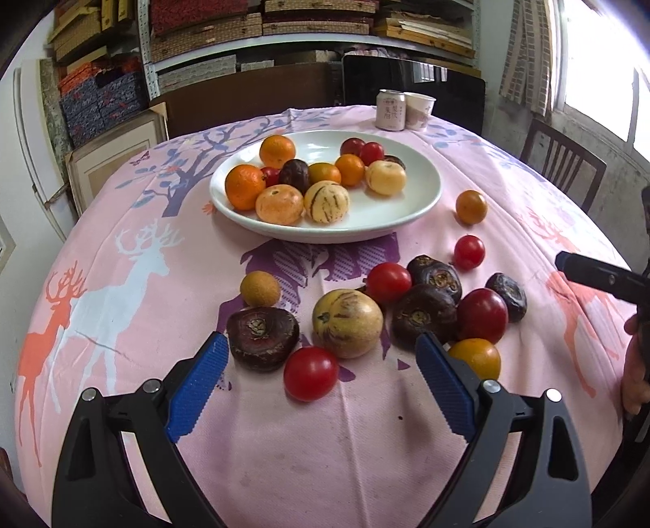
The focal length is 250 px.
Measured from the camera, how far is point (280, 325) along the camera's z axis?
0.141 meters

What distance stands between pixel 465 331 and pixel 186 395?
14.7 centimetres

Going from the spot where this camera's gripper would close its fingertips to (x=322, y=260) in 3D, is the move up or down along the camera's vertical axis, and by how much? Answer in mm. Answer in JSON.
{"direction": "up", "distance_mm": 40}

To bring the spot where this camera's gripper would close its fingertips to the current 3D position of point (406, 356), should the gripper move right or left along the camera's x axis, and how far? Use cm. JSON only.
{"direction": "right", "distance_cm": 5.4}

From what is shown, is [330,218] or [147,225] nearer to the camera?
[330,218]

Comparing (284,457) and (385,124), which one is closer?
(284,457)

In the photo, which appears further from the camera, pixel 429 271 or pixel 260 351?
pixel 429 271

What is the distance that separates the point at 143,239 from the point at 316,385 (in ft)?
0.804

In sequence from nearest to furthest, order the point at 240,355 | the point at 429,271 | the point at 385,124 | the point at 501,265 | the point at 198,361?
the point at 198,361
the point at 240,355
the point at 429,271
the point at 501,265
the point at 385,124

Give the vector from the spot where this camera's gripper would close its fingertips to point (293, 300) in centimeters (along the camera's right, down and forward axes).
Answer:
(-2.0, -1.1, 4.7)

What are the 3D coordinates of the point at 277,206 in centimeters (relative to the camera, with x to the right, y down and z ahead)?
(-3.7, -5.2, 20.5)

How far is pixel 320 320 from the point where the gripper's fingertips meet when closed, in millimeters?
9

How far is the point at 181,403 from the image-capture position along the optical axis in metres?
0.064

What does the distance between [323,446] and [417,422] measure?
0.176ft

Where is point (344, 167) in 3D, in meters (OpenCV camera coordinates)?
(0.025, -0.107, 0.251)

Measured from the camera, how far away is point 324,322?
13.4cm

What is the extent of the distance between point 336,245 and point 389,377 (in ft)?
0.388

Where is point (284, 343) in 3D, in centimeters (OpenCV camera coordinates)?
(-2.1, 4.2, 13.4)

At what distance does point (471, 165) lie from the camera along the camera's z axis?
340 millimetres

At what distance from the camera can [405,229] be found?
23.1 cm

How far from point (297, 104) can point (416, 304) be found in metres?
1.209

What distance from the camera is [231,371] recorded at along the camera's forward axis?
0.457 ft

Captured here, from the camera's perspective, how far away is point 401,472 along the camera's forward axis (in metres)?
0.094

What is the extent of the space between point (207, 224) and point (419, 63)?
1360mm

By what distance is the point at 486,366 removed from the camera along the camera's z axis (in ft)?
0.334

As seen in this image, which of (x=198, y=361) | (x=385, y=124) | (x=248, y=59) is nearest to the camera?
(x=198, y=361)

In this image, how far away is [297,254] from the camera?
0.685 ft
